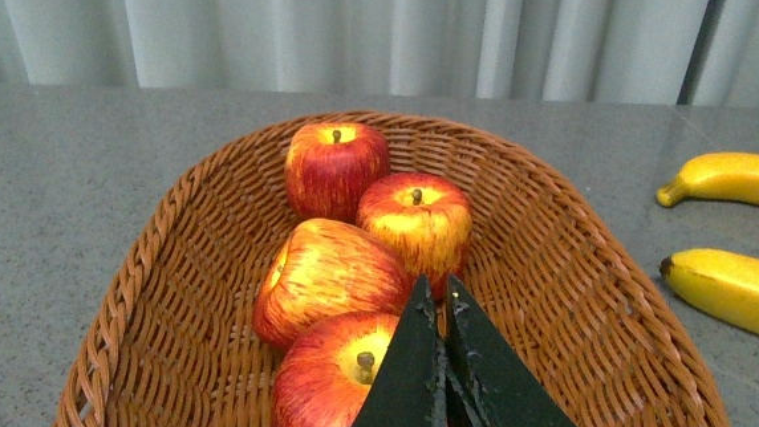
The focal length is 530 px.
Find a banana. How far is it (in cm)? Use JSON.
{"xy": [751, 292], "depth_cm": 29.7}
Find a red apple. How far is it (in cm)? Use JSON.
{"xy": [332, 268], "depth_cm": 23.0}
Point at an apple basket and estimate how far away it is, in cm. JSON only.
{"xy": [167, 395], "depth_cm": 22.2}
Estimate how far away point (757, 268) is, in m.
0.304
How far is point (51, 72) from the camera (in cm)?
63.4
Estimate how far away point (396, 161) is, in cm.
39.8
